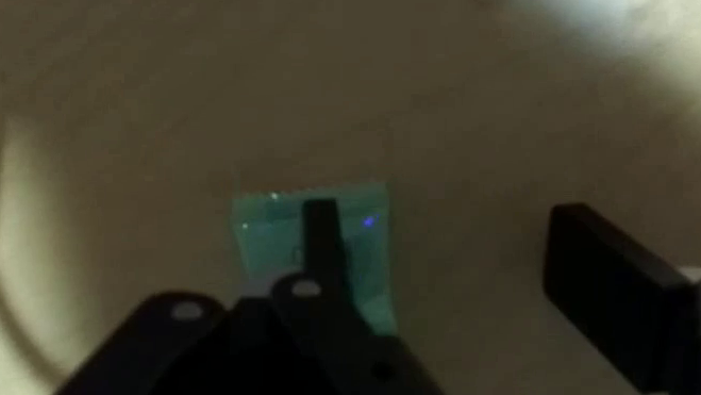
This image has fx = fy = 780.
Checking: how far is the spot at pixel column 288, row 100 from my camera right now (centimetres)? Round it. 19
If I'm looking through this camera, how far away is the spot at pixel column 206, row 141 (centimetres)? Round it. 19
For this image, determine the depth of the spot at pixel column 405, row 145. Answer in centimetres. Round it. 18
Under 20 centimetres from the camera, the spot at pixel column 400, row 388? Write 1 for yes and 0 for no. 1
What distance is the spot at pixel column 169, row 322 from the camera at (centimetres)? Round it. 11
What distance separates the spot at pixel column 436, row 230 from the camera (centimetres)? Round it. 18
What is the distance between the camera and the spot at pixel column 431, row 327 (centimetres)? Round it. 18
